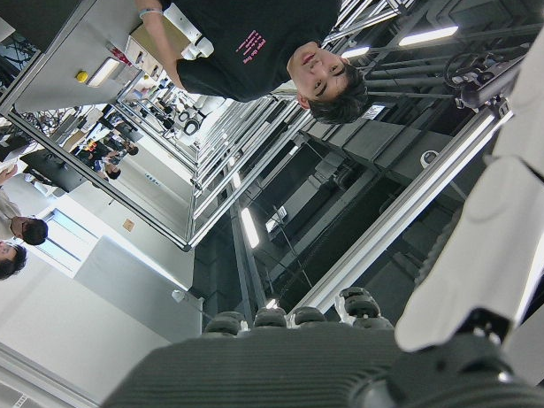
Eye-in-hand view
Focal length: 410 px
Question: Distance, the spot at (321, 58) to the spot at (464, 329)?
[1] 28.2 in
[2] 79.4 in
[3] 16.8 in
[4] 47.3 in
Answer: 4

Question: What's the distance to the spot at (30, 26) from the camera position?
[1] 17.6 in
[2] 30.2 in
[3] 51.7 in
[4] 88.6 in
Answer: 2

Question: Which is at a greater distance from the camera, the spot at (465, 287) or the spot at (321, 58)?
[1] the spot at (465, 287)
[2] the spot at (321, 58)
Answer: 2

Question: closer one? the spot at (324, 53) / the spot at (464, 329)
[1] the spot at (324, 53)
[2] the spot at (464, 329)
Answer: 2

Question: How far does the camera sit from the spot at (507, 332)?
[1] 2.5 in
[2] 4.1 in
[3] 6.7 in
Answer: 2

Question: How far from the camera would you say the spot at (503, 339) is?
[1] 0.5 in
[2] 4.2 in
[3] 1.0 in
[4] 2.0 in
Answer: 2

